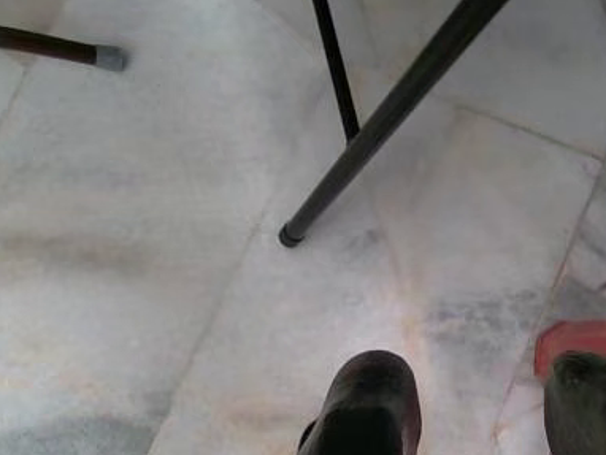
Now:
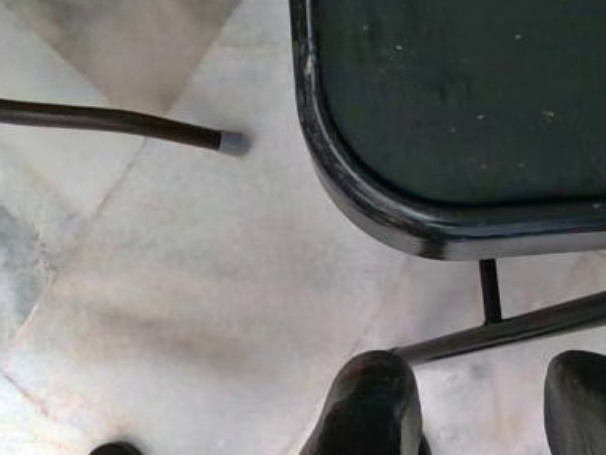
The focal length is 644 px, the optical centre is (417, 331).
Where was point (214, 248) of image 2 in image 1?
[106, 160]
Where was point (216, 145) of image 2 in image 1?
[92, 58]
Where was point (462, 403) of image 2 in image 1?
[362, 269]
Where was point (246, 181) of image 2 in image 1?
[129, 94]
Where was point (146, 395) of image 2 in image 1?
[57, 309]
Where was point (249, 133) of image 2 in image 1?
[126, 48]
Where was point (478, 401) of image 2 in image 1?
[378, 263]
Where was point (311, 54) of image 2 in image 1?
out of view
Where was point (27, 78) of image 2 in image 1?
out of view
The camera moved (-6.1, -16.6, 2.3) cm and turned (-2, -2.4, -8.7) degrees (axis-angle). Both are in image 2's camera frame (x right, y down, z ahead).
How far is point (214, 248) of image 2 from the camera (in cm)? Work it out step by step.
Match in image 1: (106, 160)
Lens distortion: small
Without the rotation = (106, 160) rotated by (2, 2.4, 8.7) degrees = (166, 96)
Disparity in y = 96 − 248 = -152 px
Pixels from centre = 96 − 331 = -235 px
Depth = (focal length × move down − pixels from centre × move ahead) / disparity = (644 × (-16.6) − (-235) × 2.3) / (-152) = (-10690.4 − (-540.5)) / (-152) = -10149.9 / (-152) = 66.8 cm
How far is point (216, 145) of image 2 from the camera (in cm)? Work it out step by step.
Match in image 1: (92, 58)
Lens distortion: small
Without the rotation = (92, 58) rotated by (2, 2.4, 8.7) degrees = (166, -8)
Disparity in y = -8 − 145 = -153 px
Pixels from centre = -8 − 331 = -339 px
Depth = (focal length × move down − pixels from centre × move ahead) / disparity = (644 × (-16.6) − (-339) × 2.3) / (-153) = (-10690.4 − (-779.7)) / (-153) = -9910.7 / (-153) = 64.8 cm
